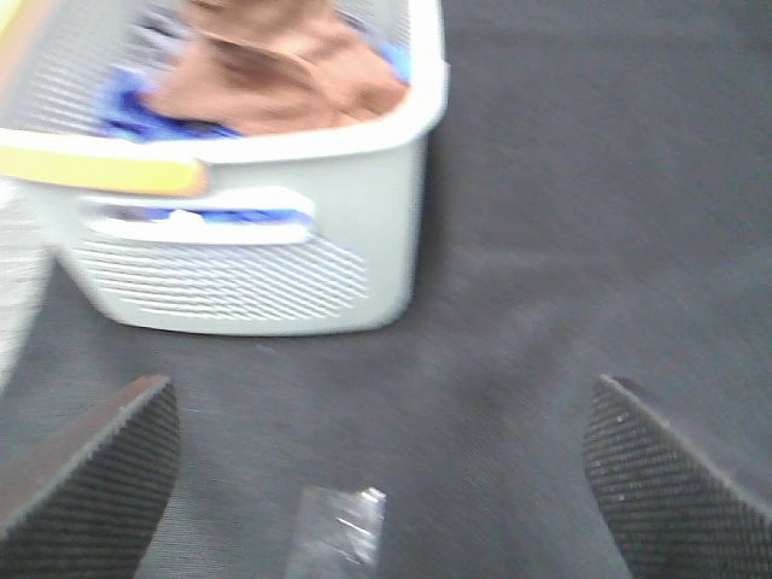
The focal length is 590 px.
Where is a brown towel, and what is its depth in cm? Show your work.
Position in the image: (285, 66)
Endpoints: (165, 68), (390, 68)
Apparent span = 390 − 165 = 225 px
True span ≈ 19.1 cm
Distance = focal length × true span ÷ apparent span = 590 × 19.1 ÷ 225 = 50.1 cm
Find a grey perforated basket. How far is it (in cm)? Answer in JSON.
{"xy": [241, 241], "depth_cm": 33.2}
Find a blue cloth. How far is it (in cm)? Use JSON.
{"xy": [120, 101], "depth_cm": 49.4}
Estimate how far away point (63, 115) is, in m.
0.428
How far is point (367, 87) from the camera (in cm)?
50.3
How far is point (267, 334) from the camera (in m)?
0.444
